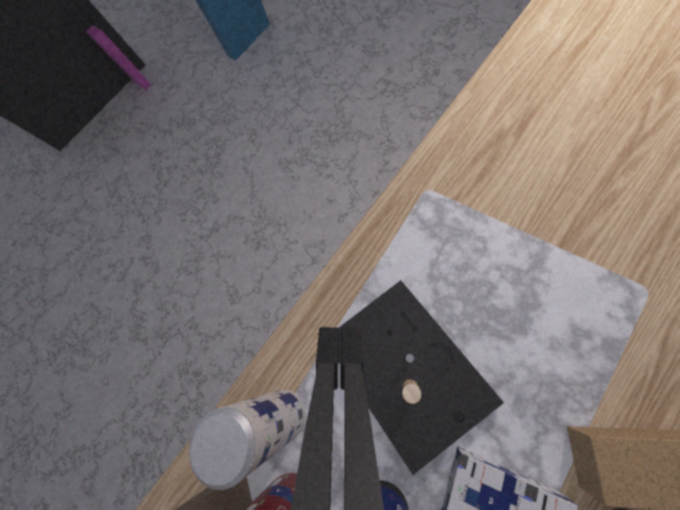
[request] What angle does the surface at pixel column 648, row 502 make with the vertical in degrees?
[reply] About 90 deg.
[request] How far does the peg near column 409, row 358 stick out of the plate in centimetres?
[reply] About 6 cm.
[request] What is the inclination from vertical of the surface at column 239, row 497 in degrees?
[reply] About 0 deg.
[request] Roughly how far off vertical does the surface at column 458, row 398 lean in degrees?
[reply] About 90 deg.
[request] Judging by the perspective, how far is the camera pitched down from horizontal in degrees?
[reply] About 69 deg.
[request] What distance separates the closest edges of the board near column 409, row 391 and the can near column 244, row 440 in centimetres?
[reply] About 6 cm.
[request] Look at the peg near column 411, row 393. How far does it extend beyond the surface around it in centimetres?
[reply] About 5 cm.
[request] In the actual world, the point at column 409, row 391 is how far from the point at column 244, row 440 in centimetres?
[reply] About 14 cm.
